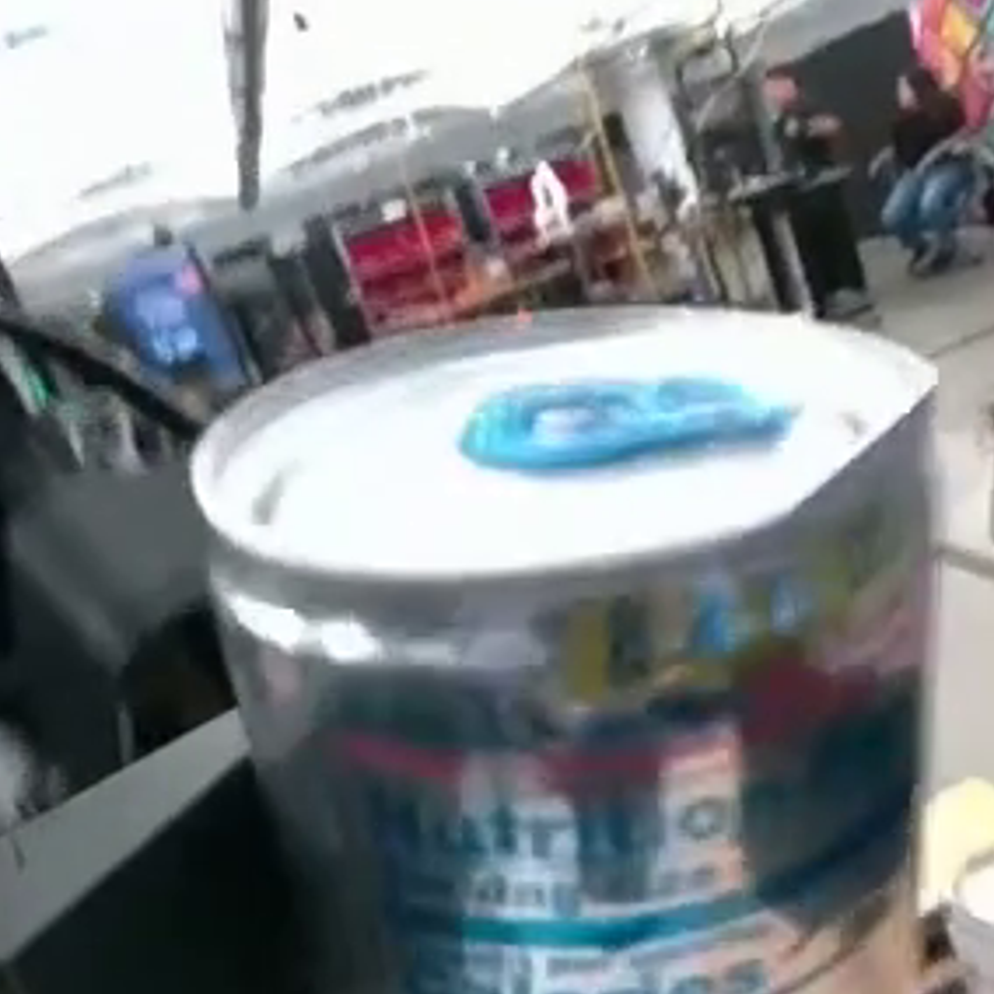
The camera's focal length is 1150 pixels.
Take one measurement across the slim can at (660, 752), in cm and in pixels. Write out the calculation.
True size ≈ 5.0 cm
Edges: (253, 752), (918, 752)
Size in pixels = 918 - 253 = 665 px
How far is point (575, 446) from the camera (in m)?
0.08
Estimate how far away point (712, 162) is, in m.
3.58
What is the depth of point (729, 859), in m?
0.08
